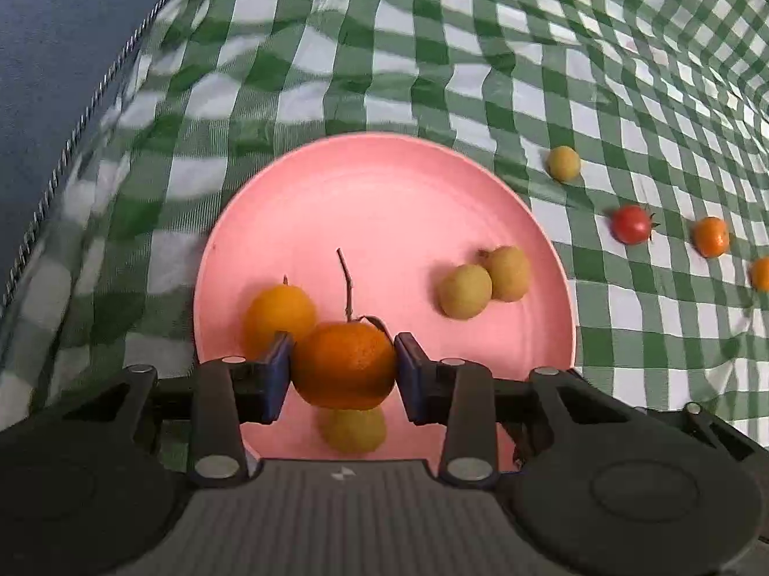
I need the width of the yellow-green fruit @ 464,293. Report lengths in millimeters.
32 millimetres
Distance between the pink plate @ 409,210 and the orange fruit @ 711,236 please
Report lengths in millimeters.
302 millimetres
